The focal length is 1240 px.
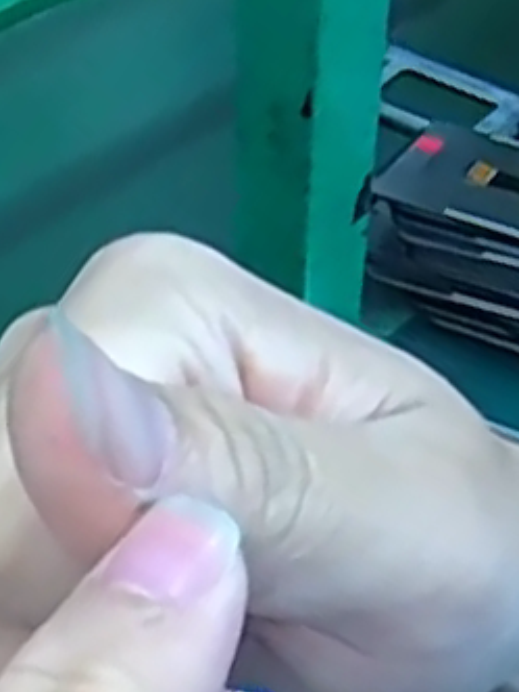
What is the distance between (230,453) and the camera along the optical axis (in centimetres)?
12.5

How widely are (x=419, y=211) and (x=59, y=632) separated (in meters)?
0.49

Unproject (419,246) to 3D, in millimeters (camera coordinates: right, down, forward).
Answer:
(75, -47, 581)

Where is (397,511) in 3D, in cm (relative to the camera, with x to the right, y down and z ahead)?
(1.5, 1.9, 14.0)

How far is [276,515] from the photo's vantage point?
0.13m

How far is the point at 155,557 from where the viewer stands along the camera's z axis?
0.11 meters

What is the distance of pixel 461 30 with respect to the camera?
43.89 inches

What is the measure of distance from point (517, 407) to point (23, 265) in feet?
0.90

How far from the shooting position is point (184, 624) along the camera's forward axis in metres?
0.10

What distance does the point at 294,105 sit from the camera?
452 millimetres

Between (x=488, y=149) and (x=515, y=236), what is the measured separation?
0.212 ft

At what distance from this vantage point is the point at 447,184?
586 mm

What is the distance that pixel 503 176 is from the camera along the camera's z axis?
1.927 ft

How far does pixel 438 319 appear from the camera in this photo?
0.59 meters

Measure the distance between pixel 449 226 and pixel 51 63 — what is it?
1.268ft

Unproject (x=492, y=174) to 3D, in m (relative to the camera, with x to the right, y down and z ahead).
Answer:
(0.111, -0.082, 0.587)
